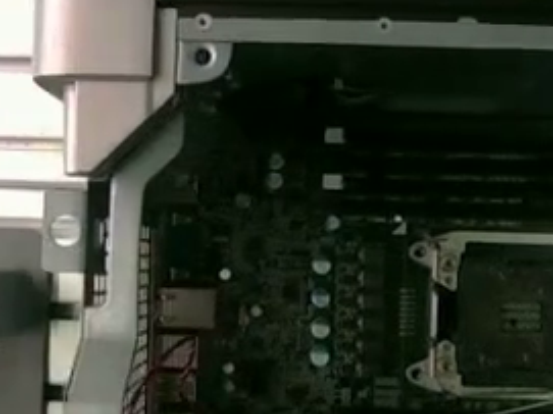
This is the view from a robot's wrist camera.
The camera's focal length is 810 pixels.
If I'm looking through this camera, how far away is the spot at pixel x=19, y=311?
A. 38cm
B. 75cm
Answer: A.
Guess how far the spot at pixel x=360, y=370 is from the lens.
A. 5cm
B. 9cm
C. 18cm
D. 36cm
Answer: D.
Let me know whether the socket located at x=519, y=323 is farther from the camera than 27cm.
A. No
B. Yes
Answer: B.
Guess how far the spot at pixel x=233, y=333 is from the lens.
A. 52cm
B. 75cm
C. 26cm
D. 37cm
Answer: D.
